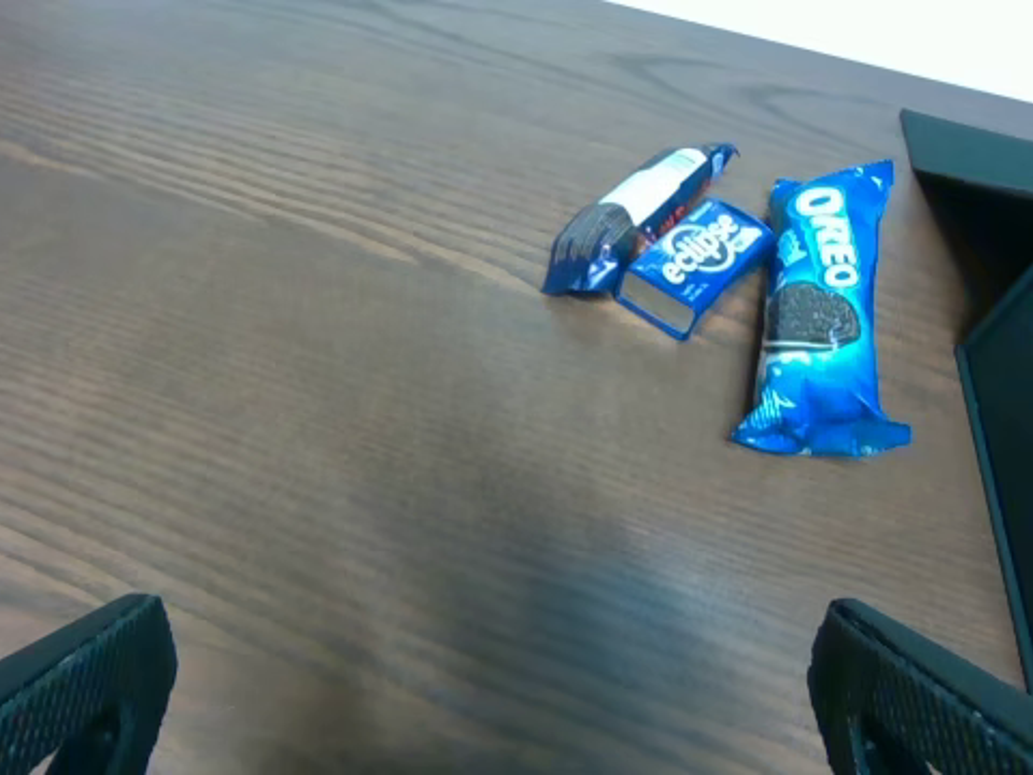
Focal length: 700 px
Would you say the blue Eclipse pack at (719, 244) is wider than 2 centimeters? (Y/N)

Y

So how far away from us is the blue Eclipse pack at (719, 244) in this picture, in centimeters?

31.6 centimeters

